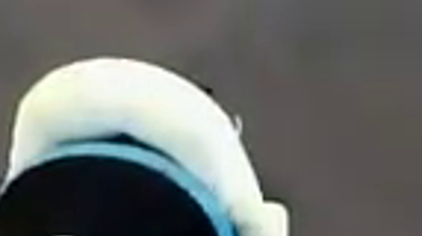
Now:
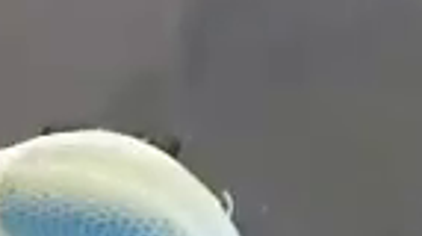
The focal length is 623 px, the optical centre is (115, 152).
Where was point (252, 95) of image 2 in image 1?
[291, 76]
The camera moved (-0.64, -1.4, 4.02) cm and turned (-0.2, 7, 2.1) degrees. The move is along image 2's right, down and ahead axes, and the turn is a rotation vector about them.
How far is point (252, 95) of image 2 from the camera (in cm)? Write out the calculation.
In image 1: (291, 76)
Lens distortion: too large to triangulate
Depth ≈ 20.1 cm
